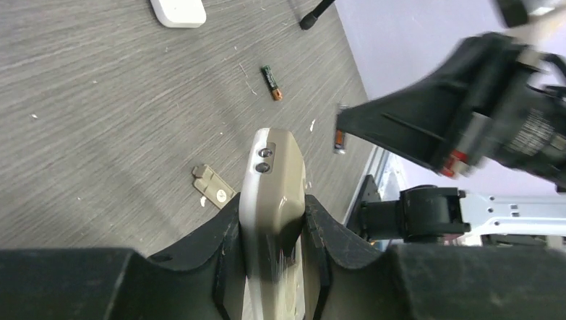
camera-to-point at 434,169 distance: 23 cm
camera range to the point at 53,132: 18 cm
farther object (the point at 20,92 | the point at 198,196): The point at 198,196
